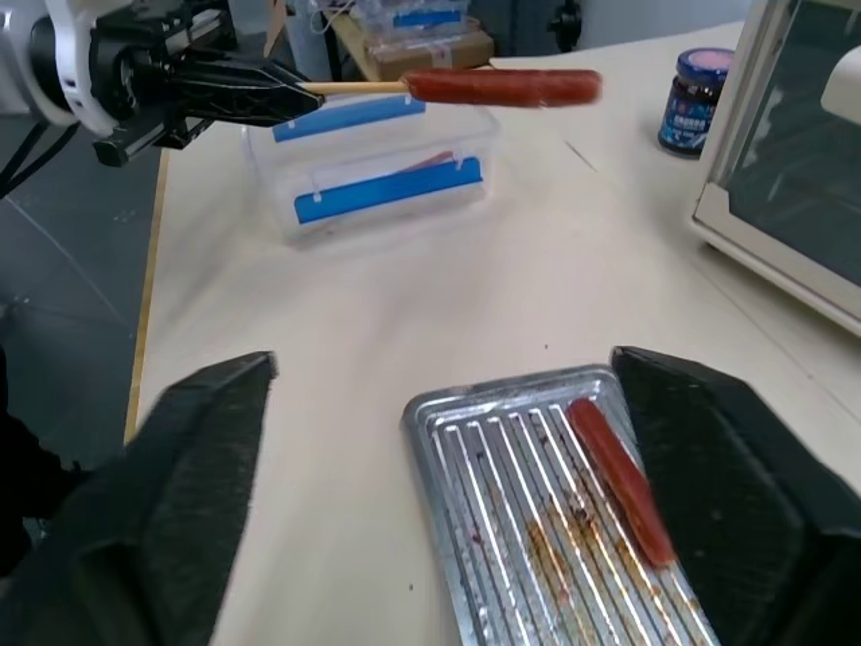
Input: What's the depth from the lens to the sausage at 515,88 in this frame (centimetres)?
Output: 25.5 centimetres.
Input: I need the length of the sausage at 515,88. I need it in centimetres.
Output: 9.2 centimetres.
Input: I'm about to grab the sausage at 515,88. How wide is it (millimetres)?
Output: 16 millimetres.
